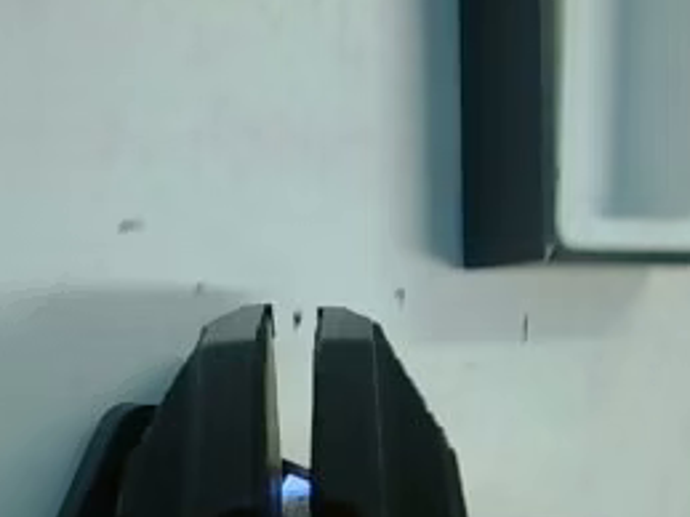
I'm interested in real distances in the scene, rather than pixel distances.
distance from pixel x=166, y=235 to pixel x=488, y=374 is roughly 6 centimetres
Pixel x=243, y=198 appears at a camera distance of 12 centimetres.
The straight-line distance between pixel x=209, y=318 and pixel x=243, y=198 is 2 centimetres.
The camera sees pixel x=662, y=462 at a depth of 16 centimetres.
